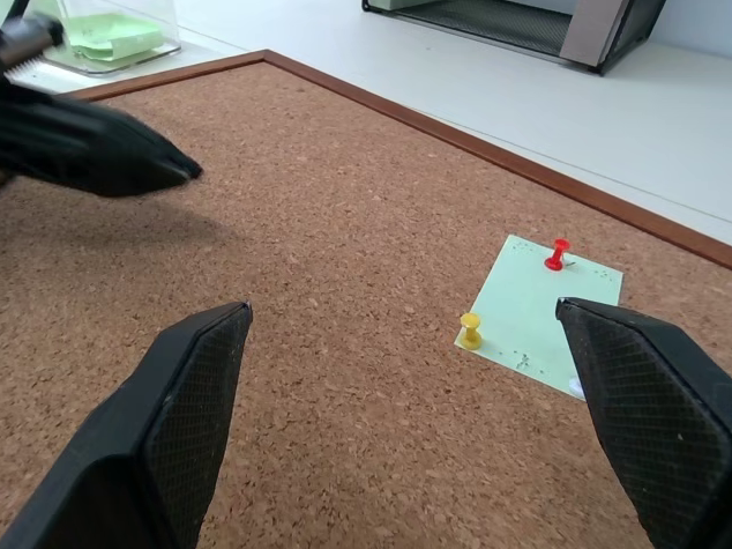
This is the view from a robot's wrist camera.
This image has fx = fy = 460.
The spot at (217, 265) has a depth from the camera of 17.9cm.
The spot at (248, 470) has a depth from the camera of 12.0cm.
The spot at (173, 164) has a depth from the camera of 16.8cm.
